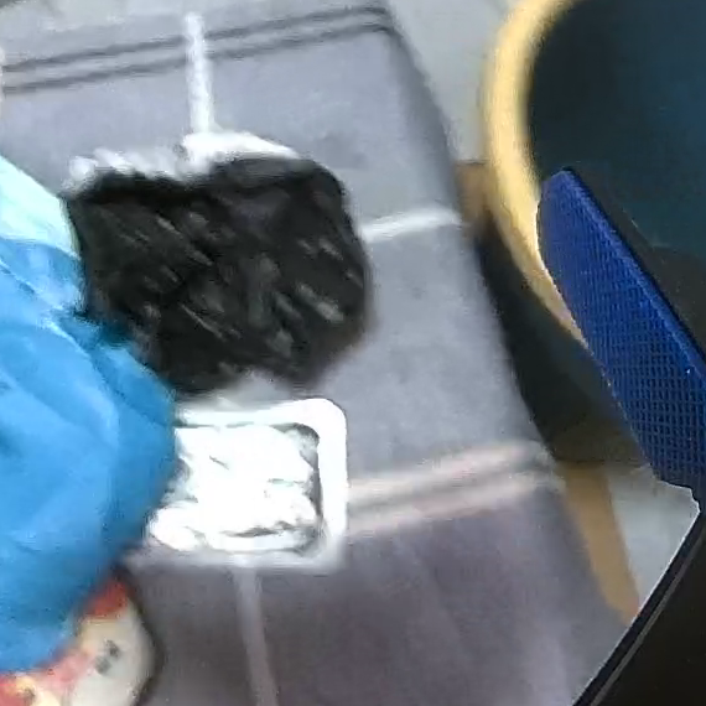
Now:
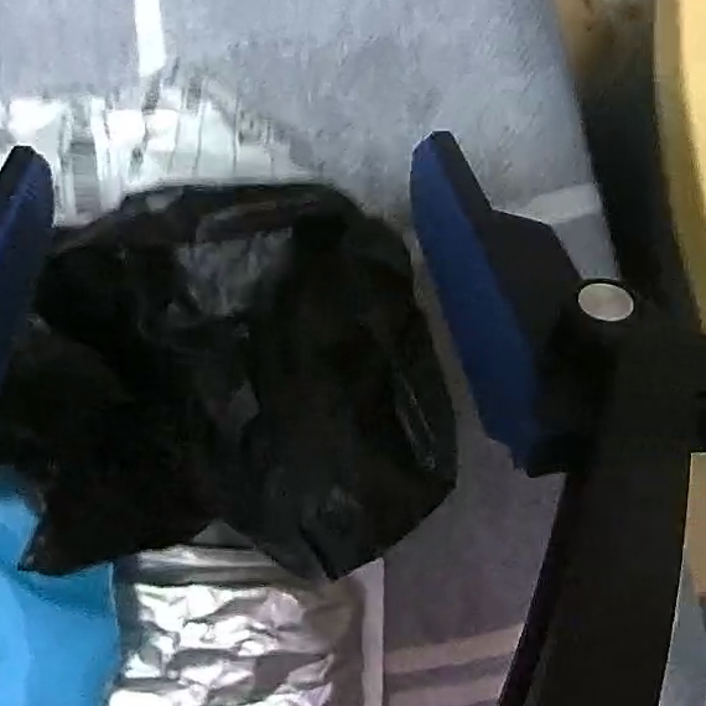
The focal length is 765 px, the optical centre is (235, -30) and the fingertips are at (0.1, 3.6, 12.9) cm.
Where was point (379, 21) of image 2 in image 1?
[334, 123]
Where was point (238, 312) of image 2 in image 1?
[259, 230]
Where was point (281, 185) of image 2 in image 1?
[289, 159]
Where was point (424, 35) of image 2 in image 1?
[358, 130]
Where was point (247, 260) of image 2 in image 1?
[264, 205]
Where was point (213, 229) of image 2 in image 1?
[250, 175]
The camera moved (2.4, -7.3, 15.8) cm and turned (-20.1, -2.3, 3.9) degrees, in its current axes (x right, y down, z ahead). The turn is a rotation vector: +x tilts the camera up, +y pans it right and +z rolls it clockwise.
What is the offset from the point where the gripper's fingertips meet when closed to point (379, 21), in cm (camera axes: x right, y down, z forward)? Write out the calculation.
Same point in image 1: (334, 123)
Lens distortion: small
Without the rotation = (334, 123) rotated by (20.1, 2.3, -3.9) degrees = (366, -156)
Disparity in y = -156 - 21 = -177 px
Pixels from centre = -156 - (-30) = -126 px
Depth = (focal length · move down - pixels from centre · move ahead) / disparity = (765 · (-7.3) - (-126) · 15.8) / (-177) = (-5584.5 - (-1990.8)) / (-177) = -3593.7 / (-177) = 20.3 cm
Right of the camera = (x - centre x) · depth / focal length = (379 - 235) · 20.3 / 765 = 3.8 cm
Down from the camera = (y - centre y) · depth / focal length = (21 - (-30)) · 20.3 / 765 = 1.4 cm
From the fingertips = (right, down, depth) - fingertips = (3.8, 1.4, 20.3) - (0.1, 3.6, 12.9) = (3.7, -2.2, 7.4) cm
Between the fingers? no
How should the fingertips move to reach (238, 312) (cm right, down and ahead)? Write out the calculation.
Same point in image 1: (259, 230)
Lens distortion: large, but it has little effect on this depth
Without the rotation = (259, 230) rotated by (20.1, 2.3, -3.9) degrees = (296, -50)
Disparity in y = -50 - 312 = -362 px
Pixels from centre = -50 - (-30) = -20 px
Depth = (focal length · move down - pixels from centre · move ahead) / disparity = (765 · (-7.3) - (-20) · 15.8) / (-362) = (-5584.5 - (-316)) / (-362) = -5268.5 / (-362) = 14.6 cm
Right of the camera ≈ 0.1 cm
Down from the camera ≈ 7.0 cm
From the fingertips = (right, down, depth) - fingertips = (0.1, 7.0, 14.6) - (0.1, 3.6, 12.9) = (0.0, 3.4, 1.7) cm
Between the fingers? no
